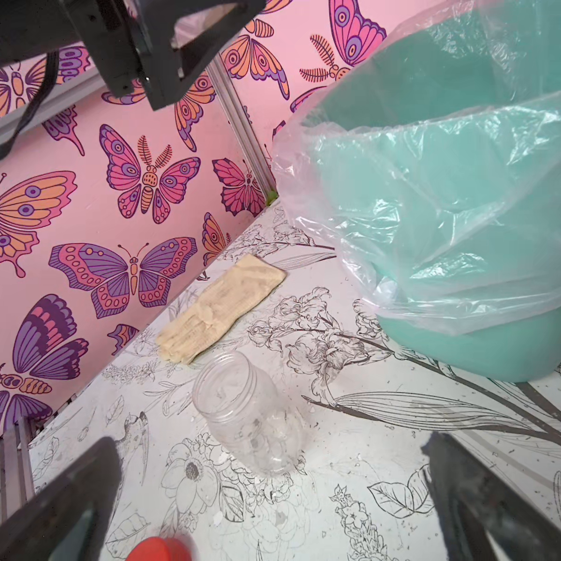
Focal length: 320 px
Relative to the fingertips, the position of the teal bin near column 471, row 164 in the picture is higher.
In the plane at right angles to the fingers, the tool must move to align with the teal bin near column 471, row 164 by 10.5 cm right and 6.2 cm up.
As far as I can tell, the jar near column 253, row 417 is 28.4 cm from the camera.
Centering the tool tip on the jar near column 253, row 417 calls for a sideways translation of 1.9 cm left.
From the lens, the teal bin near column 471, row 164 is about 16.9 cm away.
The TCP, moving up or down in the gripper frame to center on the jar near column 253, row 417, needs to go 14.6 cm down.
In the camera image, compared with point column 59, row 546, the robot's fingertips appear higher.
